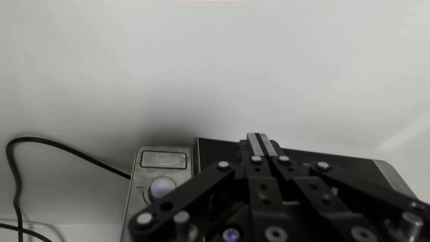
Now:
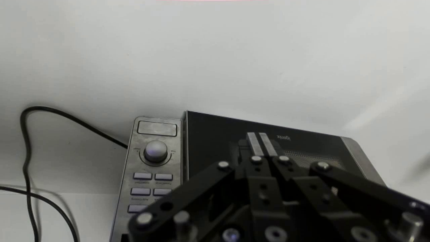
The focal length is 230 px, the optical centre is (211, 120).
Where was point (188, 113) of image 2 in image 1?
[199, 140]
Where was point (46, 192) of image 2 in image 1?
[40, 224]
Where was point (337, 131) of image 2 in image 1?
[368, 154]
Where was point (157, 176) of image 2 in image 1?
hidden
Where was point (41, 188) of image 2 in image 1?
[35, 220]
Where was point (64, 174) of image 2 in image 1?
[60, 206]
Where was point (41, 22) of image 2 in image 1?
[24, 42]
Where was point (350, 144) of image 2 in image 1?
[385, 168]
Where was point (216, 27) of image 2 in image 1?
[233, 43]
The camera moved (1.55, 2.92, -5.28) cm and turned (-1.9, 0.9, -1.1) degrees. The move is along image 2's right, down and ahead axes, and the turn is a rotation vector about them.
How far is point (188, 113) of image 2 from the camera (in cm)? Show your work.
In image 1: (199, 140)
Lens distortion: small
Corrected for the turn = (199, 140) rotated by (1.9, -0.9, 1.1) degrees = (195, 132)
Parallax in y = 132 - 113 = 19 px
Pixels from centre = 132 - 120 = 12 px
Depth = (focal length × move down - pixels from centre × move ahead) / parallax = (230 × 2.92 - 12 × (-5.28)) / 19 = (671.6 - (-63.36)) / 19 = 734.96 / 19 = 38.7 cm
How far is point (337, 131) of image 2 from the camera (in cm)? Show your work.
In image 1: (368, 154)
Lens distortion: small
Corrected for the turn = (368, 154) rotated by (1.9, -0.9, 1.1) degrees = (361, 149)
Parallax in x = 361 - 337 = 24 px
Pixels from centre = 361 - 211 = 150 px
Depth = (focal length × move right - pixels from centre × move ahead) / parallax = (230 × 1.55 - 150 × (-5.28)) / 24 = (356.5 - (-792)) / 24 = 1148.5 / 24 = 47.9 cm
